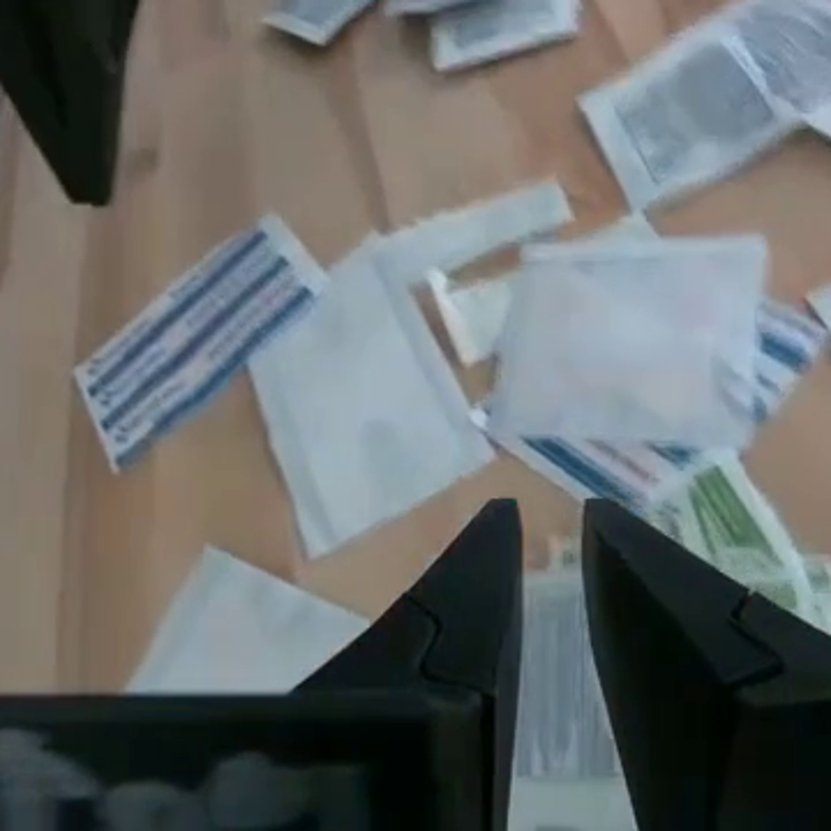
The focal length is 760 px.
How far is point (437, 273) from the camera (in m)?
0.219
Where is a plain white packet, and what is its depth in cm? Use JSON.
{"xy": [377, 442], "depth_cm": 20.0}
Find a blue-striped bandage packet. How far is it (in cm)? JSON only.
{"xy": [245, 292], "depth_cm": 24.4}
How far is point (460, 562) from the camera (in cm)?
8.4
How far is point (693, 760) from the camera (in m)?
0.071
